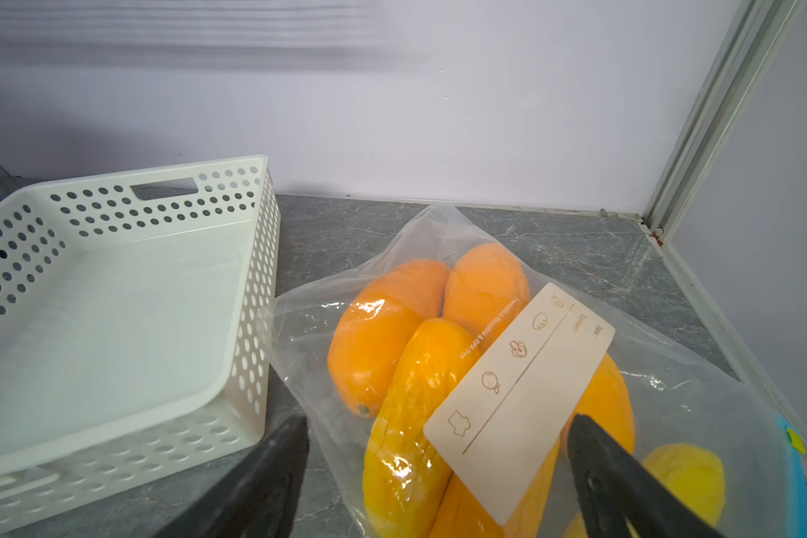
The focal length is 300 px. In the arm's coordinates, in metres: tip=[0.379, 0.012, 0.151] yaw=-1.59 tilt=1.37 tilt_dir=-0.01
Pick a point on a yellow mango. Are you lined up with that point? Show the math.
Yellow mango: pixel (407, 472)
Where the gripper would land if lowered vertically: (439, 531)
Offset right in the image ≈ -0.017 m
Offset up in the image ≈ 0.020 m
Image right, in the arm's axes = (cos(yaw), sin(yaw)) = (cos(-1.59), sin(-1.59)) = (-0.019, -1.000)
Image up, in the arm's axes = (-sin(yaw), cos(yaw)) = (1.000, -0.019)
Move = offset right × image right + offset up × image up = -0.017 × (-0.019, -1.000) + 0.020 × (1.000, -0.019) = (0.020, 0.017) m
Target = tip + move = (0.379, 0.012) + (0.020, 0.017) = (0.399, 0.029) m
Distance to move = √(0.020² + 0.017²) = 0.026 m
Lined up (within 0.02 m)? 0.026 ≥ 0.02, so no
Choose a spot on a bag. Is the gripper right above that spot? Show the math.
Bag: pixel (359, 348)
Where the gripper would land if lowered vertically: (439, 531)
Offset right in the image ≈ -0.055 m
Offset up in the image ≈ 0.087 m
Image right, in the arm's axes = (cos(yaw), sin(yaw)) = (cos(-1.59), sin(-1.59)) = (-0.019, -1.000)
Image up, in the arm's axes = (-sin(yaw), cos(yaw)) = (1.000, -0.019)
Move = offset right × image right + offset up × image up = -0.055 × (-0.019, -1.000) + 0.087 × (1.000, -0.019) = (0.088, 0.053) m
Target = tip + move = (0.379, 0.012) + (0.088, 0.053) = (0.467, 0.065) m
Distance to move = √(0.088² + 0.053²) = 0.103 m
Lined up (within 0.02 m)? 0.103 ≥ 0.02, so no
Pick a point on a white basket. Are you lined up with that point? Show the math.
White basket: pixel (136, 285)
Where the gripper would land if lowered vertically: (439, 531)
Offset right in the image ≈ -0.346 m
Offset up in the image ≈ 0.211 m
Image right, in the arm's axes = (cos(yaw), sin(yaw)) = (cos(-1.59), sin(-1.59)) = (-0.019, -1.000)
Image up, in the arm's axes = (-sin(yaw), cos(yaw)) = (1.000, -0.019)
Move = offset right × image right + offset up × image up = -0.346 × (-0.019, -1.000) + 0.211 × (1.000, -0.019) = (0.218, 0.342) m
Target = tip + move = (0.379, 0.012) + (0.218, 0.342) = (0.597, 0.354) m
Distance to move = √(0.218² + 0.342²) = 0.406 m
Lined up (within 0.02 m)? 0.406 ≥ 0.02, so no
